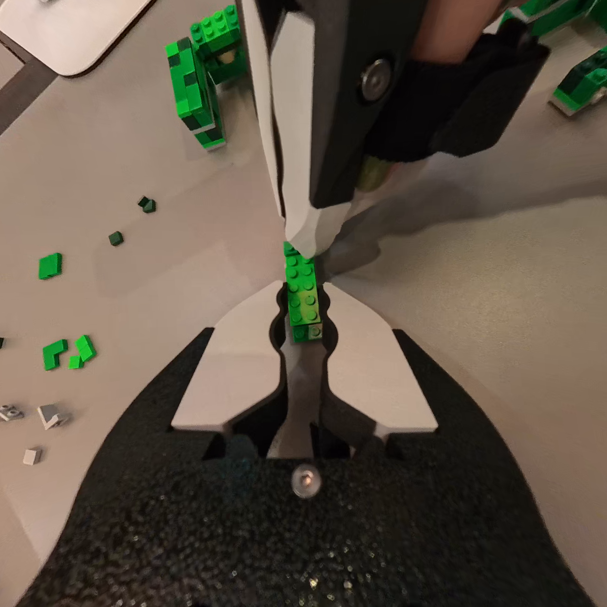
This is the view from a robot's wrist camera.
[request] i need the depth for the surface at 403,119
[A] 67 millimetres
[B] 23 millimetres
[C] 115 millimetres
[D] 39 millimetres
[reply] [A] 67 millimetres
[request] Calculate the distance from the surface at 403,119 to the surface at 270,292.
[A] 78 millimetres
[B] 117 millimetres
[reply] [A] 78 millimetres
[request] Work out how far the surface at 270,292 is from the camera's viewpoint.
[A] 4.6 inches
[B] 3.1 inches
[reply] [A] 4.6 inches
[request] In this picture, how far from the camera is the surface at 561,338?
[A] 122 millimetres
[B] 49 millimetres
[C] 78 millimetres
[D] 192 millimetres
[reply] [A] 122 millimetres
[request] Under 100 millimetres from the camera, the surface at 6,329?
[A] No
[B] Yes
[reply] [A] No
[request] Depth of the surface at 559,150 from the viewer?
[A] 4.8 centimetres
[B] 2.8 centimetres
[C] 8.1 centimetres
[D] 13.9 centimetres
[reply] [D] 13.9 centimetres
